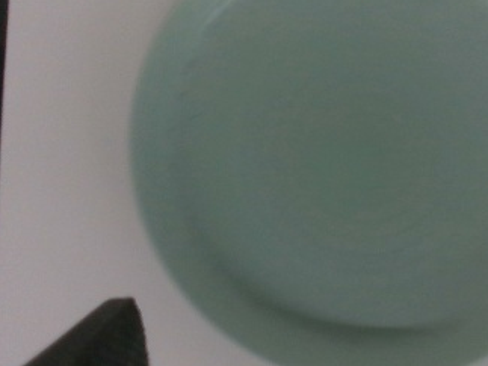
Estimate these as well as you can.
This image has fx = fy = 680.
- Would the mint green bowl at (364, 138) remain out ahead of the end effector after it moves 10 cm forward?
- yes
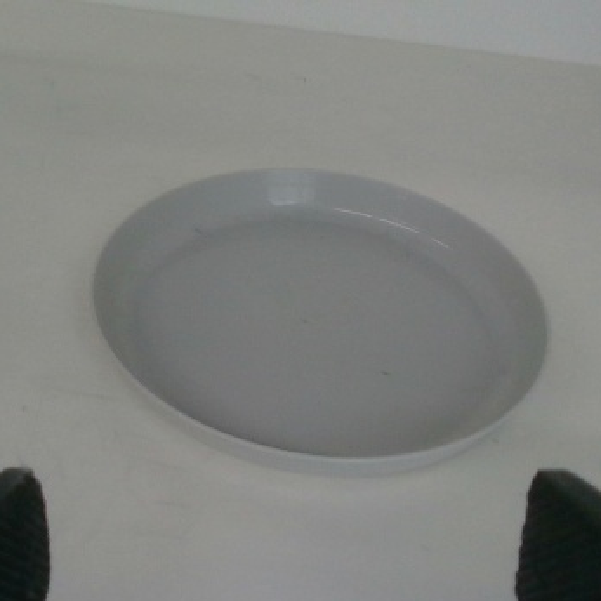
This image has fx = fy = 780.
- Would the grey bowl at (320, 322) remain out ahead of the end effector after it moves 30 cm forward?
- no
